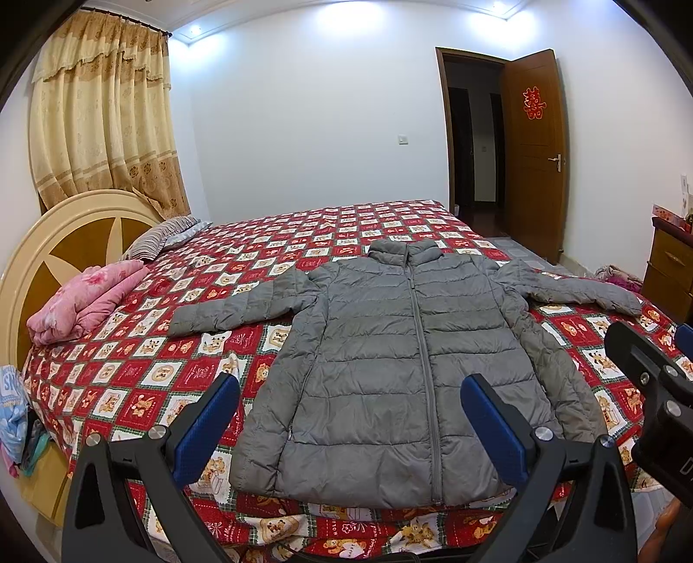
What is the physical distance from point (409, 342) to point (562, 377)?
0.766 ft

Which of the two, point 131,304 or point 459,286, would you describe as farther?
point 131,304

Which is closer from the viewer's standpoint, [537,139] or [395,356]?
[395,356]

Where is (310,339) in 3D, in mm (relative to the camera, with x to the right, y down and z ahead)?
(-63, 65, 420)

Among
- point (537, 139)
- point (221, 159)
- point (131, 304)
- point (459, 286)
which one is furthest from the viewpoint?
point (221, 159)

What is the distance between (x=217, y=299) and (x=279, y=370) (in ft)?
1.10

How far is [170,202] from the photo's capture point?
1.61 metres

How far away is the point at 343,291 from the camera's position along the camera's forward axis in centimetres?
56.1

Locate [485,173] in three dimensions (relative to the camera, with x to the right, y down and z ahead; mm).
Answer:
(2116, -1948, 3429)

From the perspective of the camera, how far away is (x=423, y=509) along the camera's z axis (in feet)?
0.71

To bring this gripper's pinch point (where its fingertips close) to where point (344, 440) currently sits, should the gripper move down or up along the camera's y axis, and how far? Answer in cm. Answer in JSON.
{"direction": "down", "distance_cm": 12.4}

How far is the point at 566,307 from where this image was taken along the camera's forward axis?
40.5cm

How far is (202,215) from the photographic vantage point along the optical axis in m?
2.15

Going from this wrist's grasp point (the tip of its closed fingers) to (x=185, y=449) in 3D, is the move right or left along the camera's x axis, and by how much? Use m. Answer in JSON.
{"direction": "left", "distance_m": 0.050}

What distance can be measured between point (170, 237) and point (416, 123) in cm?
212.8

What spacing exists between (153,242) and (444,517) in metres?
1.60

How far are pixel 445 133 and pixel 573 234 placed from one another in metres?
1.43

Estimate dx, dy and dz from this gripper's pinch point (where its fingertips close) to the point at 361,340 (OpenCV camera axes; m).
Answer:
(0.018, 0.030, 0.277)

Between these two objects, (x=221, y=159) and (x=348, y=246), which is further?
(x=221, y=159)

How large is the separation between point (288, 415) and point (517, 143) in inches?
112.23

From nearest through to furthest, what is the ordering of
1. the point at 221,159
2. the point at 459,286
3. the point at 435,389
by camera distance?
the point at 435,389 < the point at 459,286 < the point at 221,159

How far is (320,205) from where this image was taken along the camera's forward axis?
7.572 feet

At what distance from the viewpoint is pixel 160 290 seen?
0.73 m

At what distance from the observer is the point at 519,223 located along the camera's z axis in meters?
2.27

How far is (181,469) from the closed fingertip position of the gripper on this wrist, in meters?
0.09

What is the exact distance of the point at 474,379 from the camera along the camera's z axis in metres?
0.10

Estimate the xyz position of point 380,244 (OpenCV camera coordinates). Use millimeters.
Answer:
(80, -142, 684)
